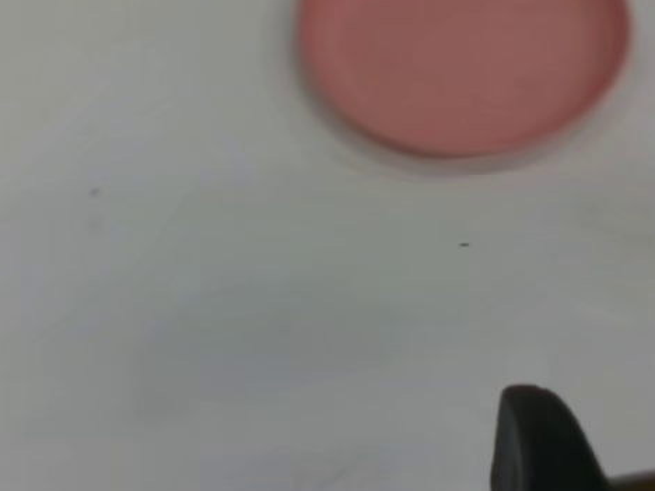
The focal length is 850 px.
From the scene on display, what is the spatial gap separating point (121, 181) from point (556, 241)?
24.6 cm

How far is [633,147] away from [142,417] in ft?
1.018

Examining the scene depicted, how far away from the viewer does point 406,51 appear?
20.78 inches

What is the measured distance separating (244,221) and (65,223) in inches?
3.97

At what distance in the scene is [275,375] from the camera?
0.439m

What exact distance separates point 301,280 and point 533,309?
123 millimetres

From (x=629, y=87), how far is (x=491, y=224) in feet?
0.410

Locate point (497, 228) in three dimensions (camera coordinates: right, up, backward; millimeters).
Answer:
(93, 9, -476)

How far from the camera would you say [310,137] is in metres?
0.503

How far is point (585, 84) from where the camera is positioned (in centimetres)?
51.4

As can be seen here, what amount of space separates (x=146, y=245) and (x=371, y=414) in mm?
155

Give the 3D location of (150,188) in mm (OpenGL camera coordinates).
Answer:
(-101, 33, -488)

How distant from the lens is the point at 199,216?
0.480 meters

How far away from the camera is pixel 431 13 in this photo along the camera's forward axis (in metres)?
0.540

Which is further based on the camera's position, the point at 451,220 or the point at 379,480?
the point at 451,220

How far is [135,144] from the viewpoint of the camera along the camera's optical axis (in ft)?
1.644

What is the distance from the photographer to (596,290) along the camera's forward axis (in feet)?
1.508

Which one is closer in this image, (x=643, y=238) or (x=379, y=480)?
(x=379, y=480)

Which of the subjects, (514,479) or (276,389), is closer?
(514,479)

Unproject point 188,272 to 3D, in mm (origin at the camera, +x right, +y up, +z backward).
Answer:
(-76, -15, -465)

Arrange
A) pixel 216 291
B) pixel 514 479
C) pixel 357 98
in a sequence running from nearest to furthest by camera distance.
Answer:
pixel 514 479 < pixel 216 291 < pixel 357 98

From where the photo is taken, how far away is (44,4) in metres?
0.547

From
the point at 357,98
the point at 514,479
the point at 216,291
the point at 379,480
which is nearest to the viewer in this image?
the point at 514,479
